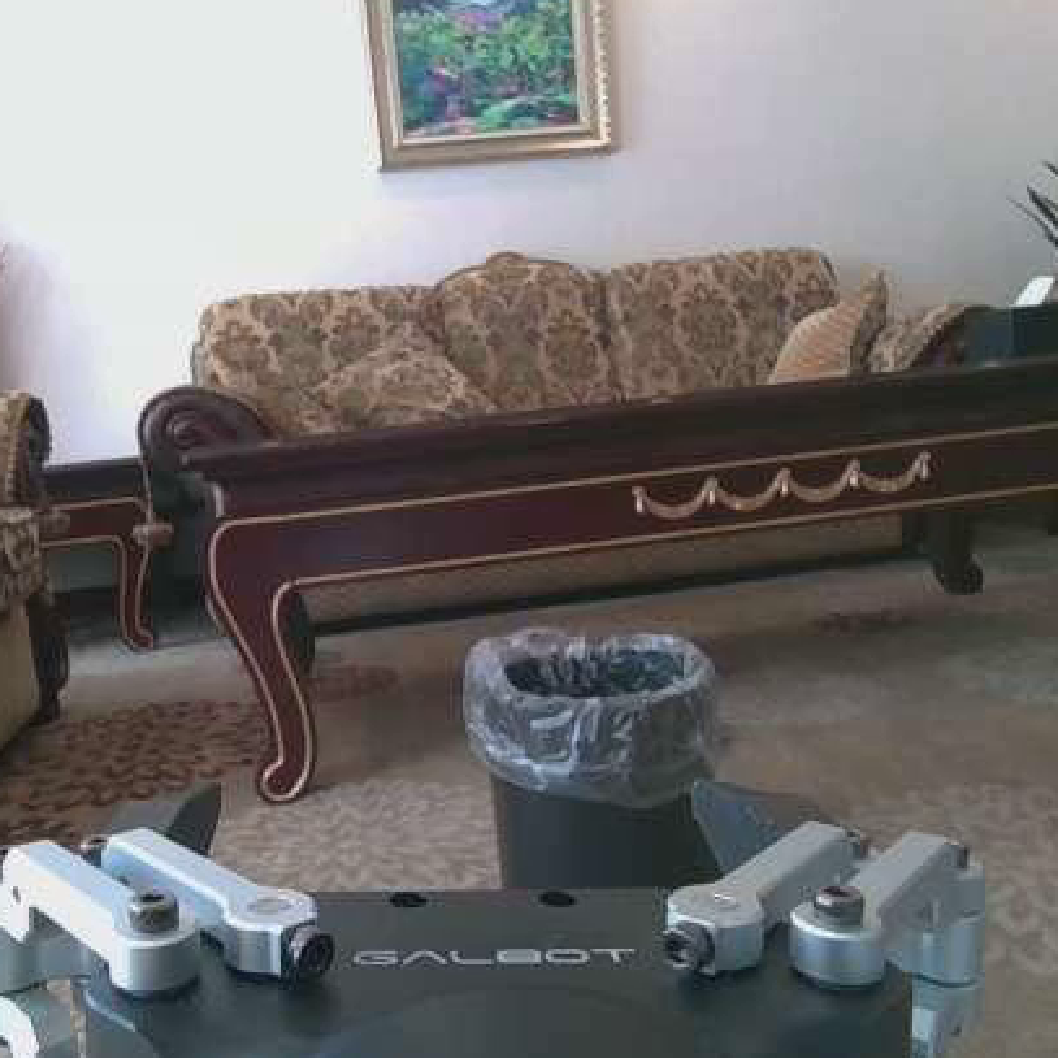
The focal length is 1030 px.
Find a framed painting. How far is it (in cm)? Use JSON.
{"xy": [487, 53], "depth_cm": 339.4}
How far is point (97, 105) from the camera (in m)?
3.295
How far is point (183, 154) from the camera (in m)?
3.342
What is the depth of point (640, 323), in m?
3.241
